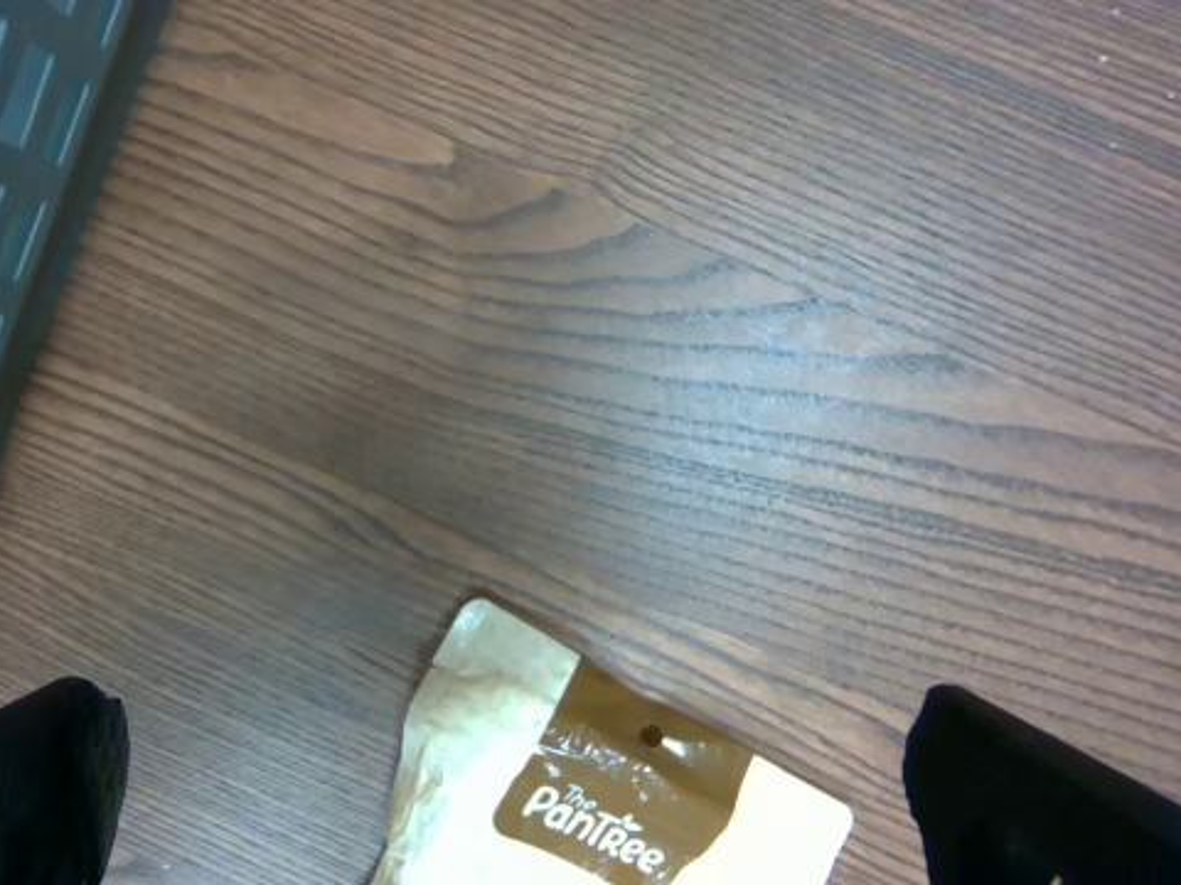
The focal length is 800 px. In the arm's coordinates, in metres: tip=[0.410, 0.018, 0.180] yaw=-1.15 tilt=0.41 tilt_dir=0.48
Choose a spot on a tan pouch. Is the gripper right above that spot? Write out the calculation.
Tan pouch: pixel (567, 785)
Spot straight below the gripper: (509, 517)
Offset right in the image ≈ 0.021 m
Offset up in the image ≈ -0.088 m
Image right, in the arm's axes = (cos(yaw), sin(yaw)) = (cos(-1.15), sin(-1.15)) = (0.408, -0.913)
Image up, in the arm's axes = (-sin(yaw), cos(yaw)) = (0.913, 0.408)
Move = offset right × image right + offset up × image up = 0.021 × (0.408, -0.913) + (-0.088) × (0.913, 0.408) = (-0.072, -0.055) m
New position = tip + move = (0.410, 0.018) + (-0.072, -0.055) = (0.338, -0.037) m
Distance to move = √((-0.072)² + (-0.055)²) = 0.091 m
Lined up (within 0.02 m)? 0.091 ≥ 0.02, so no
